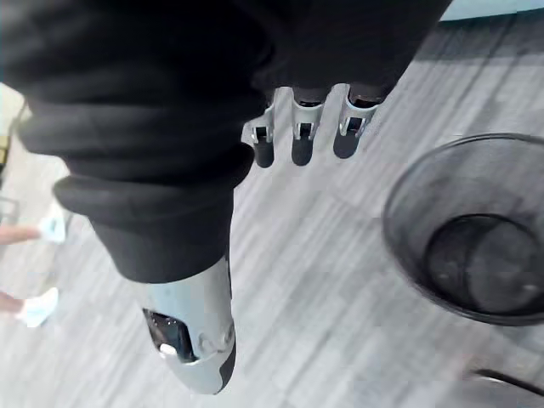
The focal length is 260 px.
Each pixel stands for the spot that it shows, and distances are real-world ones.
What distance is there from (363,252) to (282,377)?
0.370 metres

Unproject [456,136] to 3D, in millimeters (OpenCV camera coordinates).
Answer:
(431, -176, 578)

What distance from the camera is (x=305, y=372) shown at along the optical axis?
609mm

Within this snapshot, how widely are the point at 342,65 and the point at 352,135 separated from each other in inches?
3.44

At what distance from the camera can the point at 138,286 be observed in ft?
0.239

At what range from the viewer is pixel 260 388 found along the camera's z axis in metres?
0.664

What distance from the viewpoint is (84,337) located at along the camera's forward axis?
1.333m

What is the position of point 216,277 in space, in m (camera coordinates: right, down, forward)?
(-0.015, 0.019, 0.078)

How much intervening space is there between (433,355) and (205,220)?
1.964 ft

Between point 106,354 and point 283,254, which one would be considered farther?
point 106,354

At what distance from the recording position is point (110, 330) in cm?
119.7

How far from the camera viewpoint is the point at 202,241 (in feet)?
0.220

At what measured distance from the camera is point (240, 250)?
0.864 meters

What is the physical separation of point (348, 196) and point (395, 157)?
0.487ft

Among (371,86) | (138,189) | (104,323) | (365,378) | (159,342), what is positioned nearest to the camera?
(138,189)

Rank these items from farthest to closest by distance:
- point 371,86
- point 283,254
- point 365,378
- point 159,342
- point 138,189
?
point 283,254 → point 365,378 → point 159,342 → point 371,86 → point 138,189

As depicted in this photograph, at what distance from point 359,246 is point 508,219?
0.275 m

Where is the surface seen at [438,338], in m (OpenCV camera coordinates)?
(0.330, 0.237, 0.488)

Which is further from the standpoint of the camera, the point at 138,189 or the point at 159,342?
the point at 159,342

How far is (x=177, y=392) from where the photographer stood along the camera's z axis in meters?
0.824

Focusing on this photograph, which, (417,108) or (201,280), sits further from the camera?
(417,108)

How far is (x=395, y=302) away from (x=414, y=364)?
116 millimetres

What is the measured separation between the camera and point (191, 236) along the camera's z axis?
0.064 m
